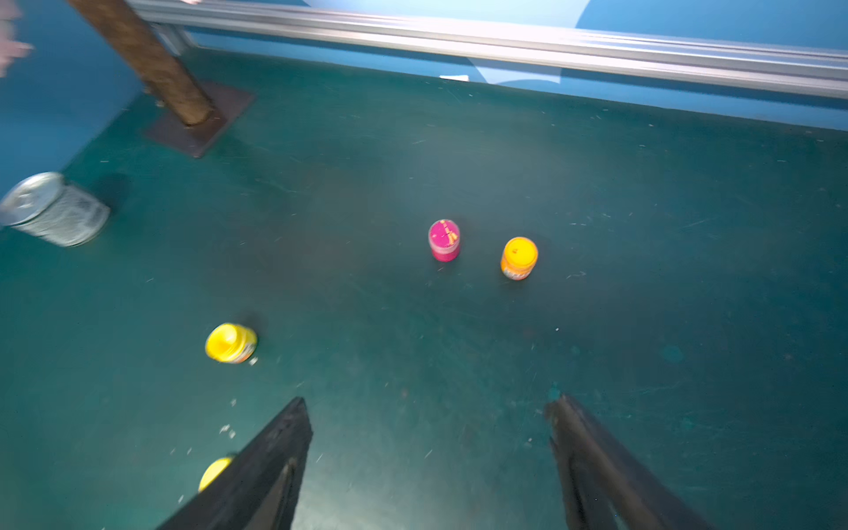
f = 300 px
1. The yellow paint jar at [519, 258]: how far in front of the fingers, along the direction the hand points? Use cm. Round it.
In the pointing direction, the distance still to close between the jaws and the yellow paint jar at [519, 258] is 21 cm.
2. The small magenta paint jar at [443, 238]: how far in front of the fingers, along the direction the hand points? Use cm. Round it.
In the pointing direction, the distance still to close between the jaws and the small magenta paint jar at [443, 238] is 23 cm.
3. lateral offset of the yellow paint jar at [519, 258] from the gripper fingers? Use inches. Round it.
To line the gripper up with the yellow paint jar at [519, 258], it needs to move 4 in to the right.
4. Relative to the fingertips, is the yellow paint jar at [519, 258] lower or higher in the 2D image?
The yellow paint jar at [519, 258] is higher in the 2D image.
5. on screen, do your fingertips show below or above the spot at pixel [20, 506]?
The fingertips appear above the spot at pixel [20, 506] in the image.
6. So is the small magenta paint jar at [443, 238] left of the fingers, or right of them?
The lateral correction needed for the small magenta paint jar at [443, 238] is to the right.
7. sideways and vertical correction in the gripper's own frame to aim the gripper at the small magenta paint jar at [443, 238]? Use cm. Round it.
To center the small magenta paint jar at [443, 238] on the tool axis, the gripper moves 2 cm to the right and 5 cm down.
